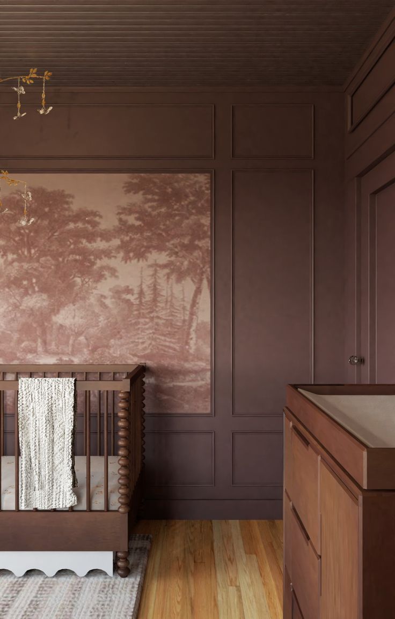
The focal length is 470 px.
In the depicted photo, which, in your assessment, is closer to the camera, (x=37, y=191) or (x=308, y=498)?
(x=308, y=498)

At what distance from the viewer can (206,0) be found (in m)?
2.09

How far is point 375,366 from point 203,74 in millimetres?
1917

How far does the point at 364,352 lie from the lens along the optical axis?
8.60ft

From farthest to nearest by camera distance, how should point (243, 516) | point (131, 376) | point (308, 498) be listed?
point (243, 516)
point (131, 376)
point (308, 498)

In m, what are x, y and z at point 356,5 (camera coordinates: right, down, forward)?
(0.71, -1.36, 2.11)

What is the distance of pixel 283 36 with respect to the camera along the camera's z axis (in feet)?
7.77

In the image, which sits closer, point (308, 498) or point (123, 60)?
point (308, 498)

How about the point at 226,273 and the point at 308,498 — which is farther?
the point at 226,273

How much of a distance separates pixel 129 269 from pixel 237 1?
59.2 inches

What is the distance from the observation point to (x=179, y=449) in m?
2.90

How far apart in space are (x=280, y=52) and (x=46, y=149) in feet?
4.84

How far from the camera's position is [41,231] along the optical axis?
289cm

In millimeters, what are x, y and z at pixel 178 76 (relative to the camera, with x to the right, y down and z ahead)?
(-111, -1365, 2754)

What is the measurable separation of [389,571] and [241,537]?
1.97 m

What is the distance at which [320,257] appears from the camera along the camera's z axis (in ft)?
9.47

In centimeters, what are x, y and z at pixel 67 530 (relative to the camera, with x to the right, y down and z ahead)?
(-58, 99, 210)

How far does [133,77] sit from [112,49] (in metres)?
0.30

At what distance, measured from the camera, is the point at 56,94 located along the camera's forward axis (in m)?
2.88

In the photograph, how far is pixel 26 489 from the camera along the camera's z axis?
2.10 meters

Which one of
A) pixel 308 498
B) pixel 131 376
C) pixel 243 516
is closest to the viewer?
pixel 308 498

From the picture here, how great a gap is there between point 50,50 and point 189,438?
232cm

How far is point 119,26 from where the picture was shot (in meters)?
2.28
